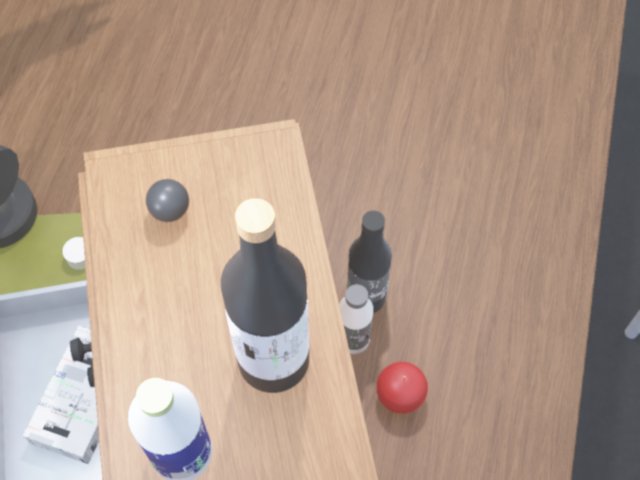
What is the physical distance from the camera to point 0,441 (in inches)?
49.62

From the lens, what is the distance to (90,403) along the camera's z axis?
1265 mm

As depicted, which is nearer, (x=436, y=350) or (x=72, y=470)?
(x=72, y=470)

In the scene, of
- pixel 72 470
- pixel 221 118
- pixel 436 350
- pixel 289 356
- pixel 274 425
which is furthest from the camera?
pixel 221 118

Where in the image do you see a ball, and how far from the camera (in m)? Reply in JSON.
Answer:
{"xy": [167, 200], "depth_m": 1.015}

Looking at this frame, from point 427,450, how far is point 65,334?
55.0 cm

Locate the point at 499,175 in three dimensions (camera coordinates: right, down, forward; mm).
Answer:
(292, -105, 1501)

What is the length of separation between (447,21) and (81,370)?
2.908ft

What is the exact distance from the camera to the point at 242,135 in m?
1.11

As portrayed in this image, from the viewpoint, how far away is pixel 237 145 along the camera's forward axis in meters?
1.10

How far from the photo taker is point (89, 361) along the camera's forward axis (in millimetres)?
1294

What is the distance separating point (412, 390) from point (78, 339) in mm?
469

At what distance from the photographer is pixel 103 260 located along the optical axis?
1.03 meters

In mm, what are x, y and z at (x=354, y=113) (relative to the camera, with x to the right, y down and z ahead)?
(58, -214, 1562)

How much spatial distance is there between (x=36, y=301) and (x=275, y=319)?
66.5cm

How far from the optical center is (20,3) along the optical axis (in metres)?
1.68

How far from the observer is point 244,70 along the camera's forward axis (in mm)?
1608

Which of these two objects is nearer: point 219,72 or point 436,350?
point 436,350
